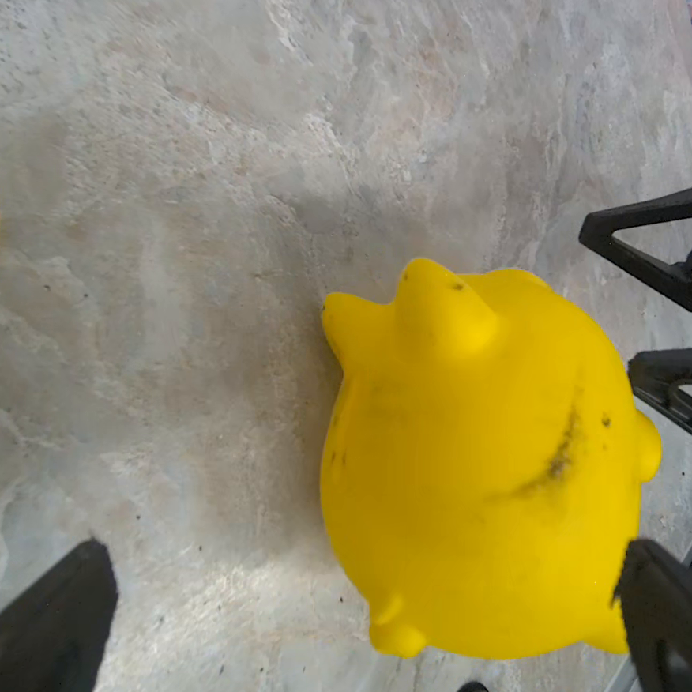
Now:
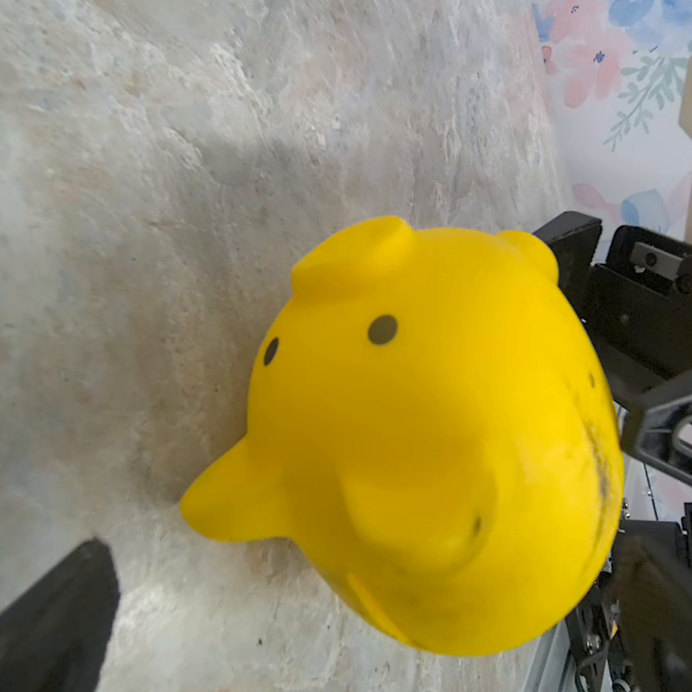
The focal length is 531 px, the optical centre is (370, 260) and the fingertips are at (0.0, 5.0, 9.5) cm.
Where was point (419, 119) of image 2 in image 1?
[517, 131]
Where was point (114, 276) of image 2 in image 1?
[227, 320]
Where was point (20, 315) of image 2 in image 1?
[164, 355]
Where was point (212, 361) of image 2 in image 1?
[303, 380]
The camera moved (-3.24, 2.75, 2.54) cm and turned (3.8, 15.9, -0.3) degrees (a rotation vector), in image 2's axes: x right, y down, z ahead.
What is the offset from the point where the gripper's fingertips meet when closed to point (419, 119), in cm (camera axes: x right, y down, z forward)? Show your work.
Match in image 1: (517, 131)
Lens distortion: small
With the camera's turn undone = (517, 131) rotated by (-3.8, -15.9, 0.3) degrees = (366, 172)
Shift in x = 366 - 419 = -53 px
Pixels from centre = 366 - 370 = -4 px
Depth = (focal length * move right - pixels from centre * move ahead) / shift = (531 * (-3.24) - (-4) * 2.54) / (-53) = (-1720.44 - (-10.16)) / (-53) = -1710.28 / (-53) = 32.3 cm
Right of the camera: about 3.0 cm
Down from the camera: about -8.0 cm
Offset = (right, down, depth) - fingertips = (3.0, -8.0, 32.3) - (0.0, 5.0, 9.5) = (3.0, -13.0, 22.8) cm
Between the fingers? no
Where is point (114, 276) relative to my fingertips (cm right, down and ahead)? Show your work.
Match in image 1: (227, 320)
Lens distortion: small
With the camera's turn undone = (227, 320) rotated by (-3.8, -15.9, 0.3) degrees = (48, 365)
Shift in y = 365 - 276 = 89 px
Pixels from centre = 365 - 260 = 105 px
Depth = (focal length * move down - pixels from centre * move ahead) / shift = (531 * 2.75 - 105 * 2.54) / 89 = (1460.25 - 266.7) / 89 = 1193.55 / 89 = 13.4 cm
Right of the camera = (x - centre x) * depth / focal length = (114 - 370) * 13.4 / 531 = -6.5 cm
Down from the camera = (y - centre y) * depth / focal length = (276 - 260) * 13.4 / 531 = 0.4 cm
Offset = (right, down, depth) - fingertips = (-6.5, 0.4, 13.4) - (0.0, 5.0, 9.5) = (-6.5, -4.6, 3.9) cm
Between the fingers? no
